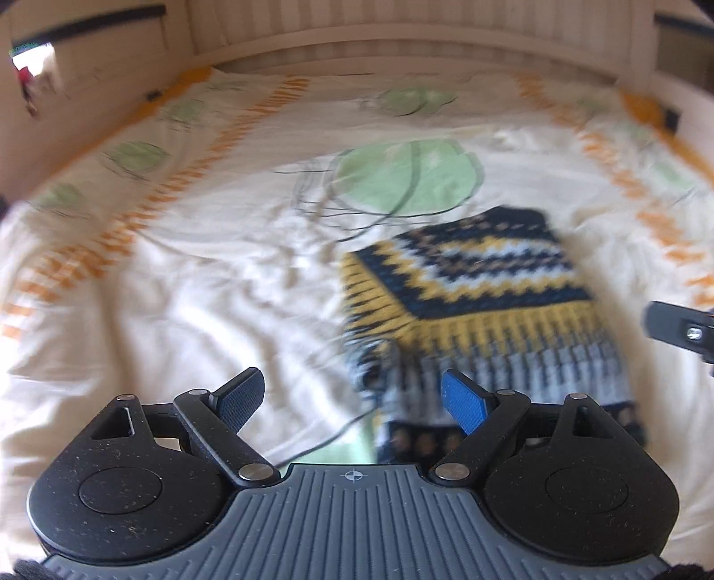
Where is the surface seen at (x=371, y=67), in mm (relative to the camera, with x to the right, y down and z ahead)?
(74, -869, 1038)

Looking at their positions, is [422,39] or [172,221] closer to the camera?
[172,221]

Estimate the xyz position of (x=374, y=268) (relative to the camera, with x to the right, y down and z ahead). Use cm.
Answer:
(1.8, -2.4, 27.3)

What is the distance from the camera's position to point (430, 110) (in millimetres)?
731

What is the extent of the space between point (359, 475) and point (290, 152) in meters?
0.611

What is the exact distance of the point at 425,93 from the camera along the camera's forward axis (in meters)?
0.843

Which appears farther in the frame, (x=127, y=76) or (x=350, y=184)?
(x=127, y=76)

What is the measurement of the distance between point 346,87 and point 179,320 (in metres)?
0.968

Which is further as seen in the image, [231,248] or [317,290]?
[231,248]

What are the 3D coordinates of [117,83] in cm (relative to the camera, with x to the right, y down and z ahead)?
(-78.7, -71.8, 72.3)

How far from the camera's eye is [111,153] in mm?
556

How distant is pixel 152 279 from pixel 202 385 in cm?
18.1

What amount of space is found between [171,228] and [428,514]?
1.590 feet

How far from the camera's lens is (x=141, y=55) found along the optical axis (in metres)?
0.780

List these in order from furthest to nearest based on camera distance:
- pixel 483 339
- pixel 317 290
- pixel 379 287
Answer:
pixel 317 290 > pixel 379 287 > pixel 483 339

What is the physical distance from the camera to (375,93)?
2.850ft

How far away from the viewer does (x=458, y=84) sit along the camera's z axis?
91.4 cm

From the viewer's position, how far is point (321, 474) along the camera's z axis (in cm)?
6.1

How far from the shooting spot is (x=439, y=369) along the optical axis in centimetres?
18.4

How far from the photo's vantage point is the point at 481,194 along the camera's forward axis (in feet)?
1.383

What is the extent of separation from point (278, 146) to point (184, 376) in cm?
51.4

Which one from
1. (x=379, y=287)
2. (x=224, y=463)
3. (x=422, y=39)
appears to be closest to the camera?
(x=224, y=463)

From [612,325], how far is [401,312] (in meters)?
0.208
